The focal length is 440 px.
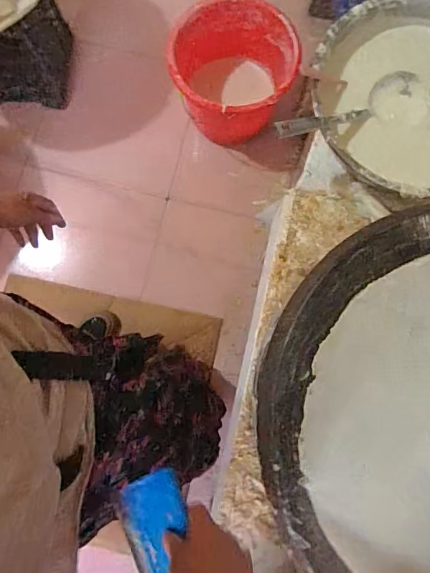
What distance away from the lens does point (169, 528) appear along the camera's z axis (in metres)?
0.50

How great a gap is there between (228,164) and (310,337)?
107.4 centimetres

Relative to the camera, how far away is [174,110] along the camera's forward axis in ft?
4.88

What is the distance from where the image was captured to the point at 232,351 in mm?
1398

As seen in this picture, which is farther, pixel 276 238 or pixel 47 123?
pixel 47 123

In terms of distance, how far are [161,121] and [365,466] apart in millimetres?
1297

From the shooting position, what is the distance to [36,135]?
150.9 centimetres

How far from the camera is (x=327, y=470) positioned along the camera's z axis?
519 mm

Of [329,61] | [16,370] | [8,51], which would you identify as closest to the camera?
[16,370]

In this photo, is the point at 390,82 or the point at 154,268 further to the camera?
the point at 154,268

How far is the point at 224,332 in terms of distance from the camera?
141.8cm

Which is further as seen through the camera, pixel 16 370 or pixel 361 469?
pixel 361 469

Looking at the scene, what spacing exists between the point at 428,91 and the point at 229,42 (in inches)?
28.45

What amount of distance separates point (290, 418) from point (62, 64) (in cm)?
141.8

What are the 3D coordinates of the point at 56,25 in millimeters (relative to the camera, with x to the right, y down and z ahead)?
(-511, -847, 1365)

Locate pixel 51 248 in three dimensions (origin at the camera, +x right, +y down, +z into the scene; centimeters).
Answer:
(-55.2, -13.3, 149.0)

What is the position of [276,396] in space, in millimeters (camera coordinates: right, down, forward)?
(74, 130, 544)

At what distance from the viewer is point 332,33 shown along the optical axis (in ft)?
2.58

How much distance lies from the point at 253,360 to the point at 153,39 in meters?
1.46

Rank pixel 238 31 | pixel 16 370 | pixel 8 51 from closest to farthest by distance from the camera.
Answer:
pixel 16 370
pixel 238 31
pixel 8 51

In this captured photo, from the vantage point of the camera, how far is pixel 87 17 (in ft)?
5.33

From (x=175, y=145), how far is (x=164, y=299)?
0.53 meters

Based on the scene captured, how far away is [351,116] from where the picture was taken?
2.605ft
